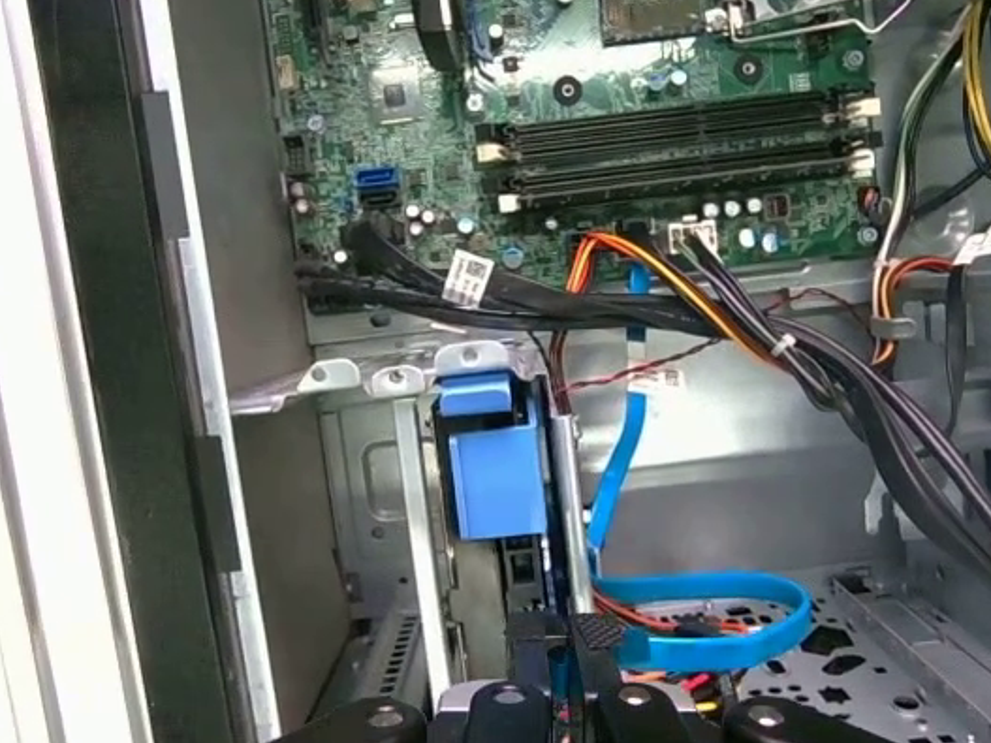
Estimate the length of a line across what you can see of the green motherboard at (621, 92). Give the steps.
True size ≈ 24.1 cm
Edge pixels: (277, 92), (867, 92)
Apparent size = 867 − 277 = 590 px
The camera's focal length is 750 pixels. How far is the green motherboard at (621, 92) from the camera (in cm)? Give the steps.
Distance = focal length × true size / apparent size = 750 × 24.1 / 590 = 30.6 cm
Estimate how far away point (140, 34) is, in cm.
16.0
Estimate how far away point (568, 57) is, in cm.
30.7
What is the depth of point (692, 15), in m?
0.304
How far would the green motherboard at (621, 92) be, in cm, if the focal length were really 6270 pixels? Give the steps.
Distance = focal length × true size / apparent size = 6270 × 24.1 / 590 = 256.1 cm
